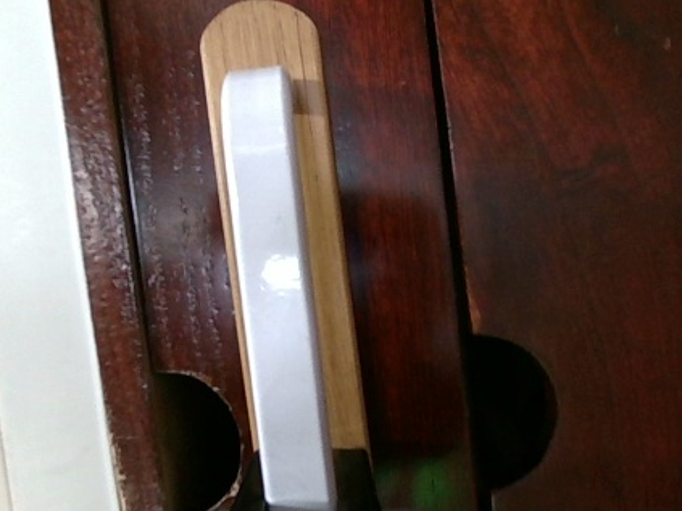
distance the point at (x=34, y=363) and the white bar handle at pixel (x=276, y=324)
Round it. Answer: 7 centimeters.
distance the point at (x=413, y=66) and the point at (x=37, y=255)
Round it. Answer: 10 centimeters.
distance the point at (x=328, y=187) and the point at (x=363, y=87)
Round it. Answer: 3 centimeters.
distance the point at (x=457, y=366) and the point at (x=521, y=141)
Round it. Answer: 6 centimeters.
